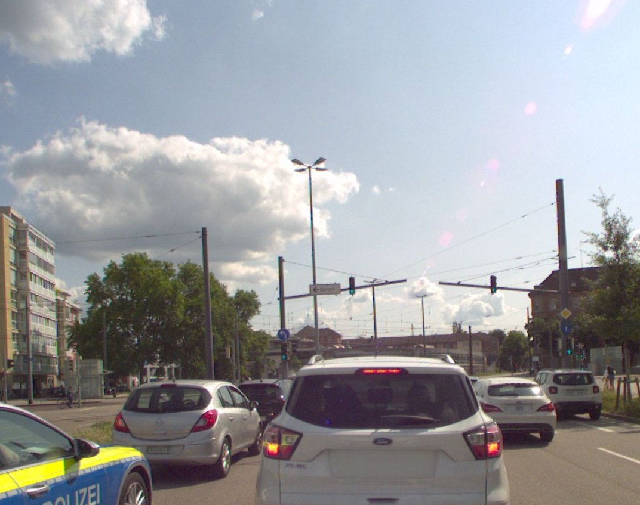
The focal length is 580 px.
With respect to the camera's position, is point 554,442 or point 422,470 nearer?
point 422,470

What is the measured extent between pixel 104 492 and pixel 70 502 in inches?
19.3

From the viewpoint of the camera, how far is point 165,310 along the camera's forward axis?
7942 cm

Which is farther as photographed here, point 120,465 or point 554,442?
point 554,442

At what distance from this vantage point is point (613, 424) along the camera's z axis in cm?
1530

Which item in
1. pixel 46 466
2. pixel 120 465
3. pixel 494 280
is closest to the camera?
pixel 46 466

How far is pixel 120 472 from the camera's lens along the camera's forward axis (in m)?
4.71

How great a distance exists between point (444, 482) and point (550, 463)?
6661 millimetres

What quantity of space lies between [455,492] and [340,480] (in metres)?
0.74

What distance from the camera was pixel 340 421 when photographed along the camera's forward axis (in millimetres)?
3570

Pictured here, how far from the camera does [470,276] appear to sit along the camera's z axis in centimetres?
3042

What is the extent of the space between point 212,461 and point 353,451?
5254mm

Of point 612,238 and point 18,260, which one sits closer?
point 612,238

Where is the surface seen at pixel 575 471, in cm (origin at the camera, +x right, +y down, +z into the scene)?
(393, 328, 817)

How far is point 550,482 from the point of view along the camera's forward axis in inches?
289

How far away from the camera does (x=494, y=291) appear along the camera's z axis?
27725mm

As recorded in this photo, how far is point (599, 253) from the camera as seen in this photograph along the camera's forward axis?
20.7 metres

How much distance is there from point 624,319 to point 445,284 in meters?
10.6

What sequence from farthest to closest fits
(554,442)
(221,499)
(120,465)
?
(554,442)
(221,499)
(120,465)

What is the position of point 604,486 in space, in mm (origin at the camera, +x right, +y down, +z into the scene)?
(3786, 3021, 7012)

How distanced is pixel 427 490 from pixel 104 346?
79.3m

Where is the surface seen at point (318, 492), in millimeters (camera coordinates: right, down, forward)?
(-10, 1490, 3456)

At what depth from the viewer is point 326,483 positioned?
3.47 m
